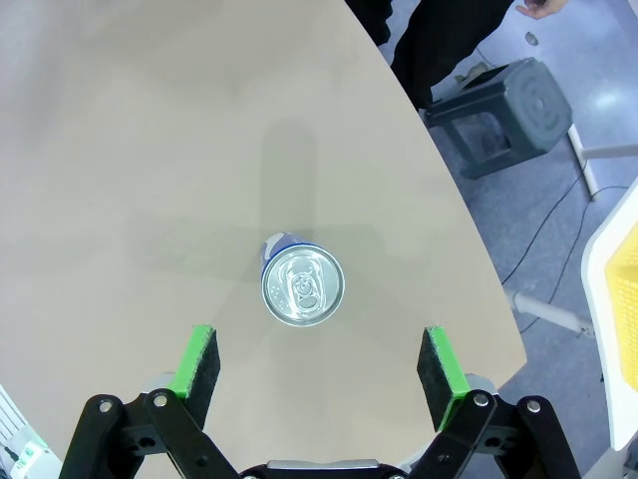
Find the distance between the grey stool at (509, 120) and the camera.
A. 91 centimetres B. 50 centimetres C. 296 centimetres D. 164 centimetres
A
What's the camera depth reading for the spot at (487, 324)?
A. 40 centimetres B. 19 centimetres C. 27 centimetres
A
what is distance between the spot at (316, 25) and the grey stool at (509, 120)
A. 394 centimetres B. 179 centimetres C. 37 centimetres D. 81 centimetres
D
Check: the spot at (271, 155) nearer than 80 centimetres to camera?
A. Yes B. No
A
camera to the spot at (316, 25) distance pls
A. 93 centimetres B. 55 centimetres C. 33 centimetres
C
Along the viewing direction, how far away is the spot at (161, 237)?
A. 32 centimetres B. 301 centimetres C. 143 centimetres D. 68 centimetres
A
